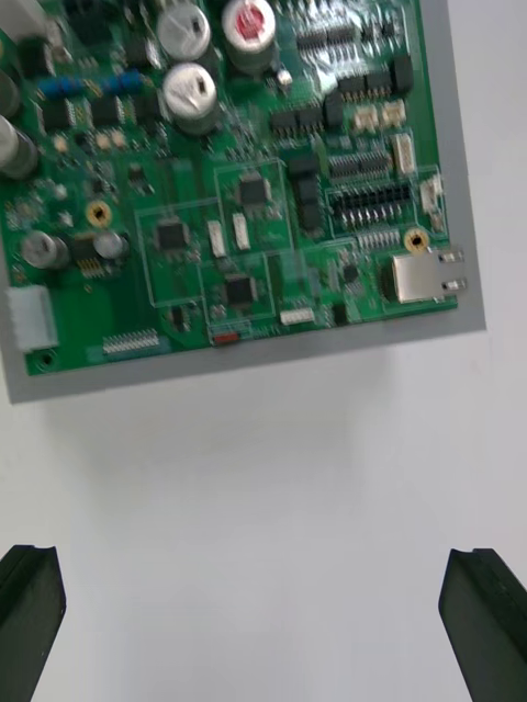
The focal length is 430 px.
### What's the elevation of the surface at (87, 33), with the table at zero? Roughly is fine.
15 cm

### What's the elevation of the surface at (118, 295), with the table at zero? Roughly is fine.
15 cm

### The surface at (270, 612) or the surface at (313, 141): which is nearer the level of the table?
the surface at (270, 612)

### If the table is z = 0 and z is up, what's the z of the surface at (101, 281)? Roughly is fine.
15 cm

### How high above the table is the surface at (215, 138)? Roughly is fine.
15 cm

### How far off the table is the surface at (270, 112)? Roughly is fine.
15 cm

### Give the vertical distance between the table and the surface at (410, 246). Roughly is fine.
15 cm

